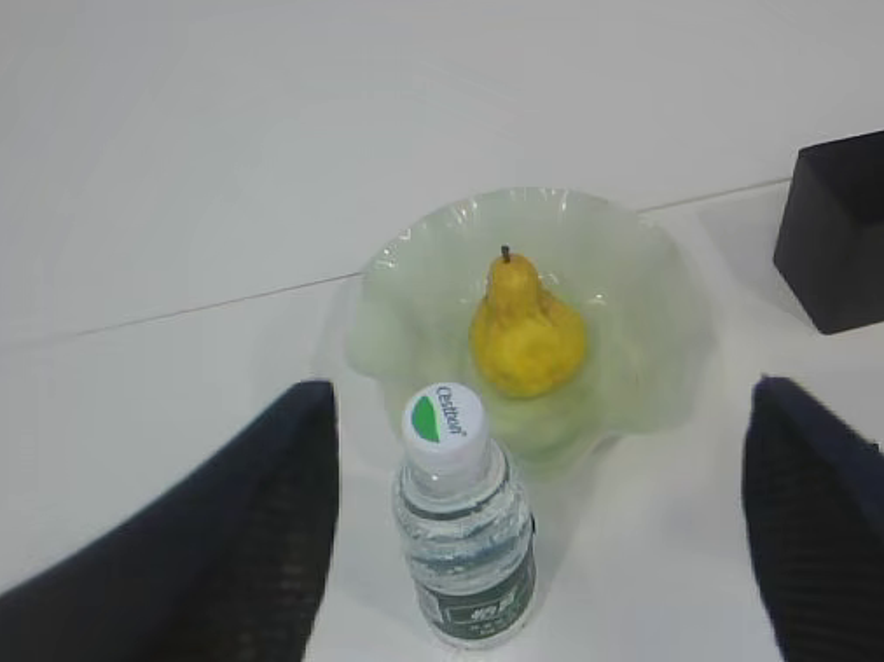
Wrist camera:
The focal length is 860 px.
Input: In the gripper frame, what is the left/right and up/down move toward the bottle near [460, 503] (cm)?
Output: left 2.9; down 15.6
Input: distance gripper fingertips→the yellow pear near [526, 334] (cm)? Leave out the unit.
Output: 38.2
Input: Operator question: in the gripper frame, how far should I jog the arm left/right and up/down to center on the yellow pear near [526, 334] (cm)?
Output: left 0.3; down 17.3
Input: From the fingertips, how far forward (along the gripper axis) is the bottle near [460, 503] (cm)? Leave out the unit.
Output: 17.4
